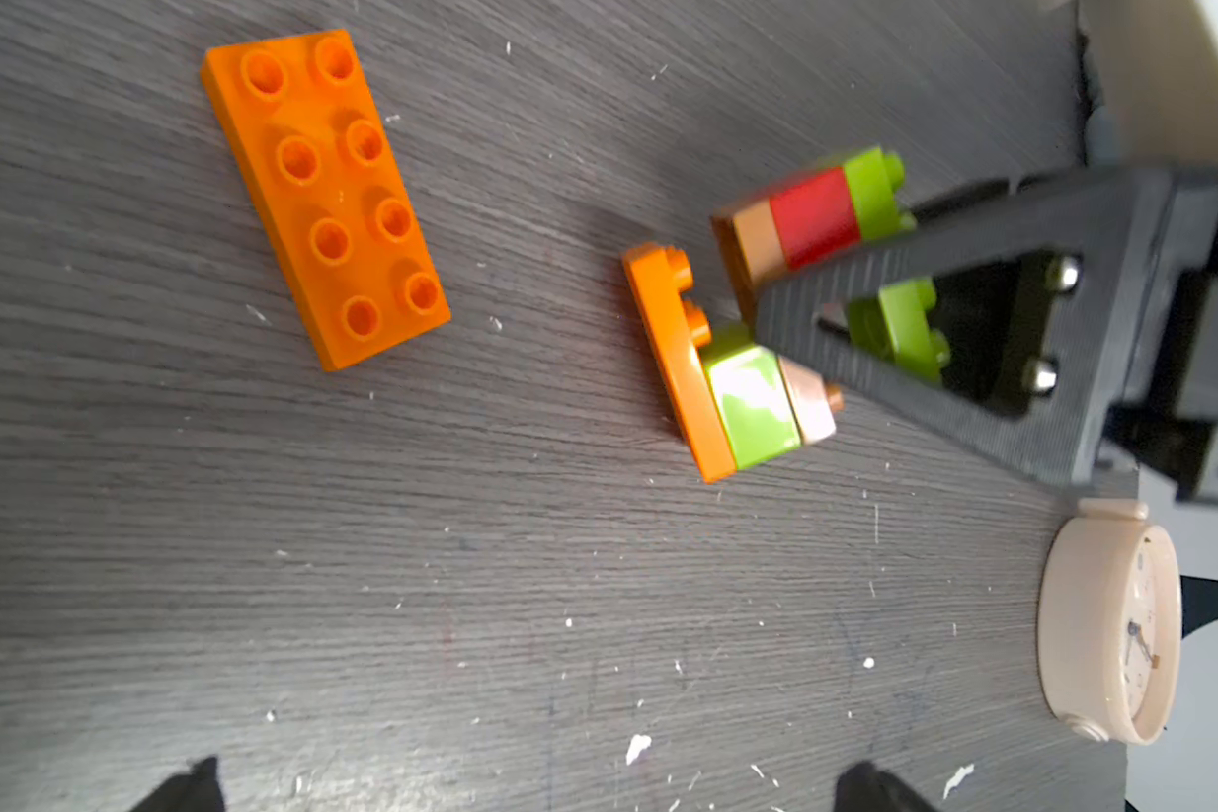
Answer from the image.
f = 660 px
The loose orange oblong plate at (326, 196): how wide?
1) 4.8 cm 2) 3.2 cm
2) 3.2 cm

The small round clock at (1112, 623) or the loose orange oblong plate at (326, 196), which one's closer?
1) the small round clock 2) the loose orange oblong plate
2) the loose orange oblong plate

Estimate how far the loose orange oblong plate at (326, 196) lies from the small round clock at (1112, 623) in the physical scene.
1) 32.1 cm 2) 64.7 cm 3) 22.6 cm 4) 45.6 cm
4) 45.6 cm

